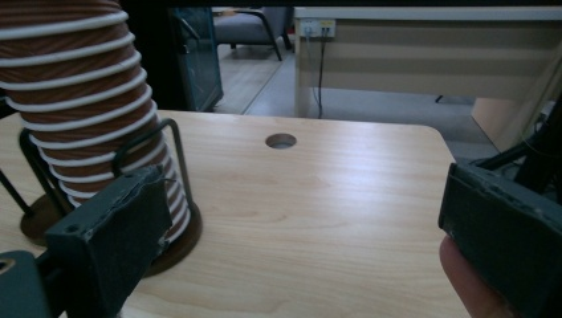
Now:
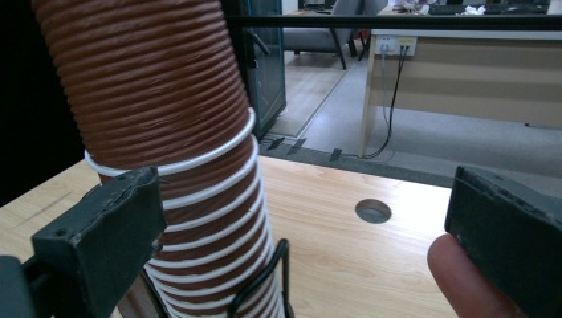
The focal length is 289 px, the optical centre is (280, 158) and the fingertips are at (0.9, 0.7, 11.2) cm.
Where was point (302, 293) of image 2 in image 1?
[212, 201]
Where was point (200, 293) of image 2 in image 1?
[81, 144]
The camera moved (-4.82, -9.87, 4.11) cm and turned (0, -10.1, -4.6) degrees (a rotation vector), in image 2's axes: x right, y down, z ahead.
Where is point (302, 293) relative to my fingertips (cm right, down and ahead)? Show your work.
In image 1: (212, 201)
Lens distortion: small
With the camera's turn undone = (212, 201) rotated by (0, 10.1, 4.6) degrees = (261, 196)
Disparity in y = 196 - 293 = -97 px
Pixels from centre = 196 - 158 = 38 px
Depth = (focal length * move down - pixels from centre * move ahead) / disparity = (289 * (-9.87) - 38 * 4.11) / (-97) = (-2852.43 - 156.18) / (-97) = -3008.61 / (-97) = 31.0 cm
Right of the camera = (x - centre x) * depth / focal length = (302 - 280) * 31.0 / 289 = 2.4 cm
Down from the camera = (y - centre y) * depth / focal length = (293 - 158) * 31.0 / 289 = 14.5 cm
Offset = (right, down, depth) - fingertips = (2.4, 14.5, 31.0) - (0.9, 0.7, 11.2) = (1.5, 13.8, 19.8) cm
If I closed now, would that point be between the fingertips? no
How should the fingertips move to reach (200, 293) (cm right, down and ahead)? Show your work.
In image 1: (81, 144)
Lens distortion: small
With the camera's turn undone = (81, 144) rotated by (0, 10.1, 4.6) degrees = (150, 133)
Disparity in y = 133 - 293 = -160 px
Pixels from centre = 133 - 158 = -25 px
Depth = (focal length * move down - pixels from centre * move ahead) / disparity = (289 * (-9.87) - (-25) * 4.11) / (-160) = (-2852.43 - (-102.75)) / (-160) = -2749.68 / (-160) = 17.2 cm
Right of the camera = (x - centre x) * depth / focal length = (200 - 280) * 17.2 / 289 = -4.8 cm
Down from the camera = (y - centre y) * depth / focal length = (293 - 158) * 17.2 / 289 = 8.0 cm
Offset = (right, down, depth) - fingertips = (-4.8, 8.0, 17.2) - (0.9, 0.7, 11.2) = (-5.7, 7.3, 6.0) cm
If I closed now, would that point be between the fingertips? no
